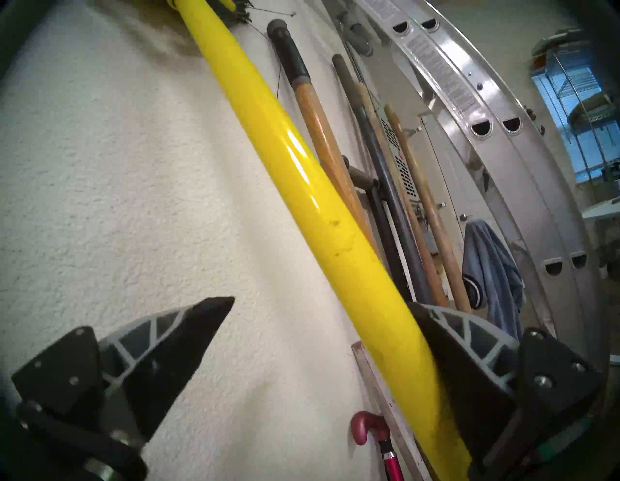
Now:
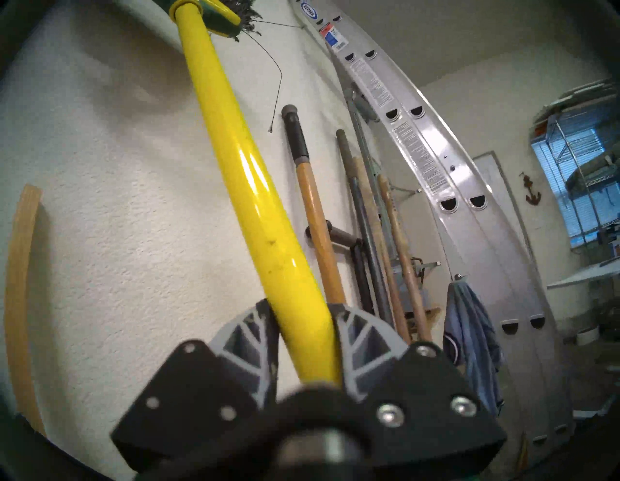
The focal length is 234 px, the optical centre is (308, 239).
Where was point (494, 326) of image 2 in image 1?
[534, 266]
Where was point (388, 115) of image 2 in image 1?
[396, 29]
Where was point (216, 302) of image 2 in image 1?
[213, 279]
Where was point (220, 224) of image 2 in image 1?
[202, 167]
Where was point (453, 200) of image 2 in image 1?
[487, 123]
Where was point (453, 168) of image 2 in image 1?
[480, 86]
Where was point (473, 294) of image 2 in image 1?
[492, 233]
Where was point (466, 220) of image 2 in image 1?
[503, 146]
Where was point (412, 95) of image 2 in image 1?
[420, 8]
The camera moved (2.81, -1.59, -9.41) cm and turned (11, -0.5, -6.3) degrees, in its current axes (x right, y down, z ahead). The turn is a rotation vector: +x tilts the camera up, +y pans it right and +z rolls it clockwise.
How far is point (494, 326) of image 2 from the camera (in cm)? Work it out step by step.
In image 1: (534, 266)
Lens distortion: too large to triangulate
Depth ~ 44.4 cm
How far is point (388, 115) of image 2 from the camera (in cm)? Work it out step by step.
In image 1: (396, 29)
Lens distortion: too large to triangulate
Depth ~ 63.5 cm
